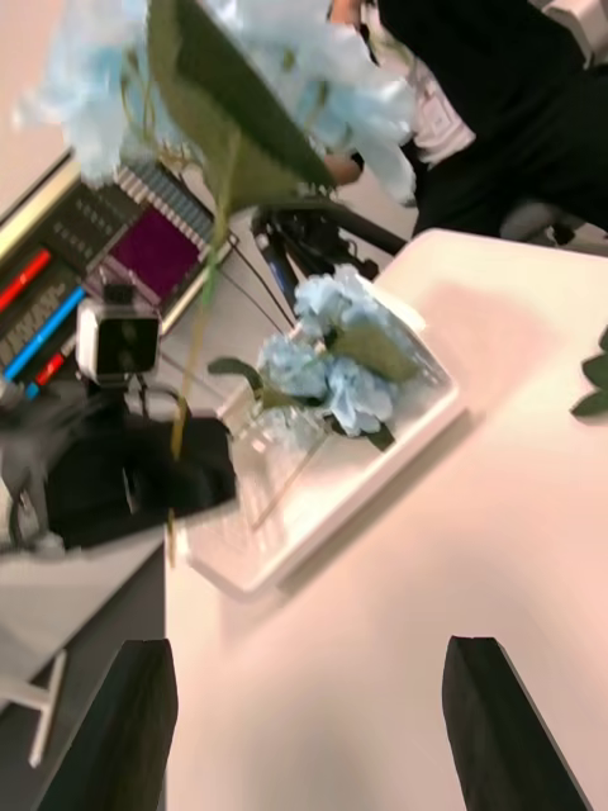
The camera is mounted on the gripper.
Query: Tell me the width of the blue flower at pixel (285, 364) in the real world. Measure in millimeters. Just the number.
Result: 65
